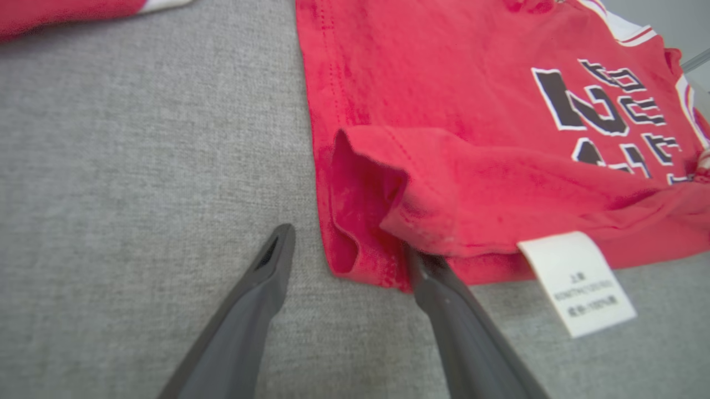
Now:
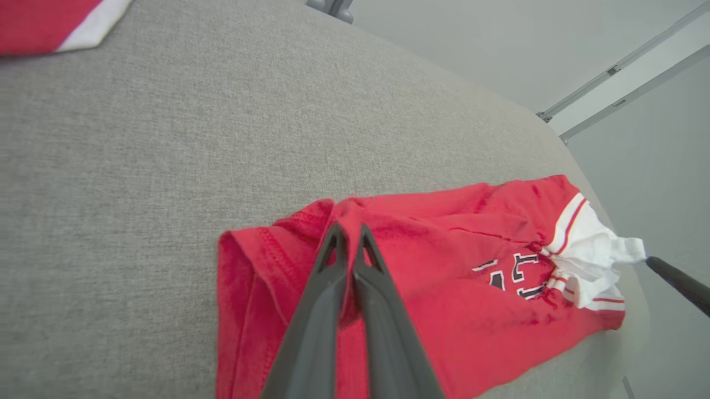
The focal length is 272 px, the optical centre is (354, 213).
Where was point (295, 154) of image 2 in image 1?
hidden
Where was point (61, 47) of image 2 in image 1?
[145, 7]
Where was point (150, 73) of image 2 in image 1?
[259, 38]
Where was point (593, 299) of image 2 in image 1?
out of view
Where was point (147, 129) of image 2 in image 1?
[265, 121]
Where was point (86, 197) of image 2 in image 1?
[200, 227]
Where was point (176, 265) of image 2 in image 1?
[320, 324]
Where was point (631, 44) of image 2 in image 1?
out of view
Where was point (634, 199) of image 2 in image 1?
out of view
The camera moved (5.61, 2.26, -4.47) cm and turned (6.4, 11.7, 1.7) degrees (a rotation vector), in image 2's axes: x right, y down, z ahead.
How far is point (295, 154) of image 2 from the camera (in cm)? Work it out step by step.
Same point in image 1: hidden, so can't triangulate
Depth ≈ 18.3 cm
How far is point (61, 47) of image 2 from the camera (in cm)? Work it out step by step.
Same point in image 1: (145, 7)
Lens distortion: too large to triangulate
Depth ≈ 13.4 cm
